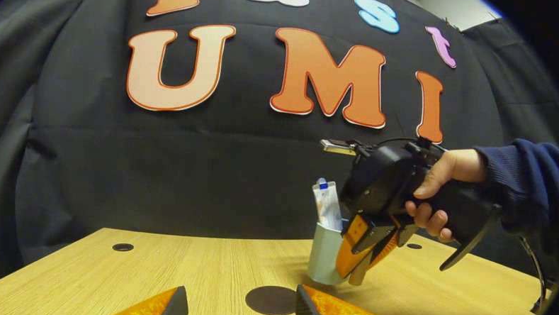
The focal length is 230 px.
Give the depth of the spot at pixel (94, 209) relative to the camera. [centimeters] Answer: The spot at pixel (94, 209) sits about 53.9 centimeters away.
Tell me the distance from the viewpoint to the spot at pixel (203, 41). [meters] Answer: The spot at pixel (203, 41) sits about 0.573 meters away.
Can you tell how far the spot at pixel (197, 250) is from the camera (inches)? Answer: I'd say 20.2 inches.
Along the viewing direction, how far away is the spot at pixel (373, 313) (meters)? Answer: It's 0.277 meters away.
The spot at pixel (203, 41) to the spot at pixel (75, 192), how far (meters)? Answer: Around 0.686 meters, point to point.
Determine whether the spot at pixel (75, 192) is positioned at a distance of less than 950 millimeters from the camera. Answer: yes
